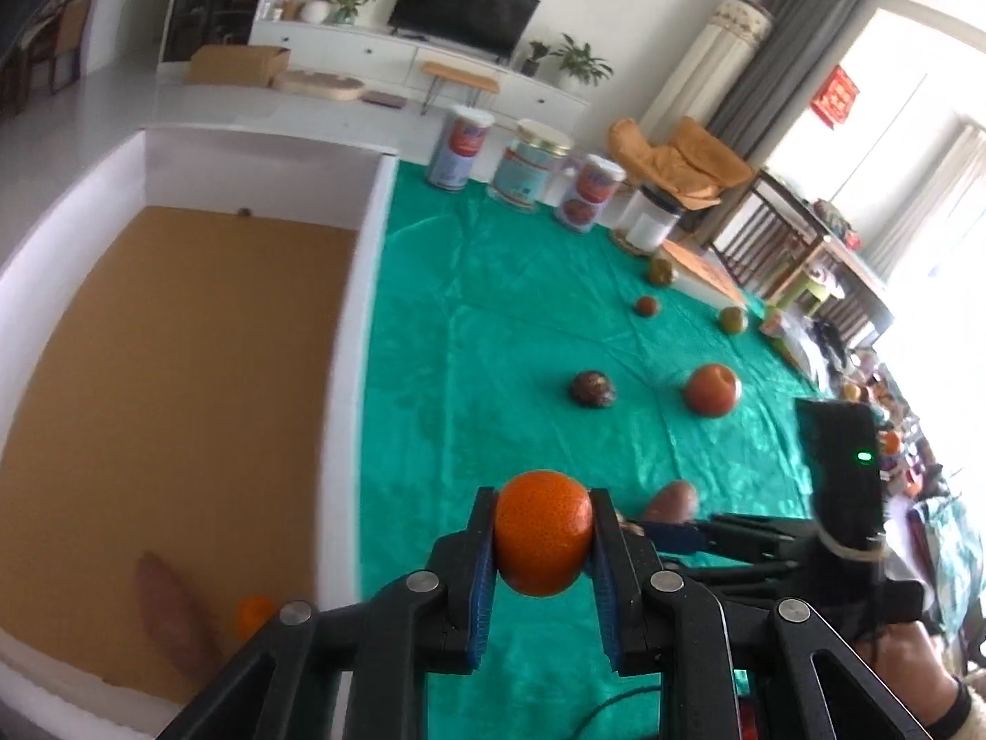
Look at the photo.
Suppose the right arm holds the large round orange-red fruit seen at (x=543, y=512) and the left arm holds the small reddish-brown round fruit seen at (x=715, y=387), each across its width. Which arm has its fingers farther apart, left arm or right arm? -> left arm
Putting the small reddish-brown round fruit seen at (x=715, y=387) and the large round orange-red fruit seen at (x=543, y=512) in a lunchbox without changing their sideways order in the image, on which side does the large round orange-red fruit seen at (x=543, y=512) end up: right or left? -> left
If this camera image were flipped horizontally twice, which side of the small reddish-brown round fruit seen at (x=715, y=387) would the large round orange-red fruit seen at (x=543, y=512) be on: left or right? -> left
If the two were slid sideways, each keeping its distance from the camera, until they overlapped in the picture, which of the small reddish-brown round fruit seen at (x=715, y=387) or the large round orange-red fruit seen at (x=543, y=512) would be partly hidden? -> the small reddish-brown round fruit
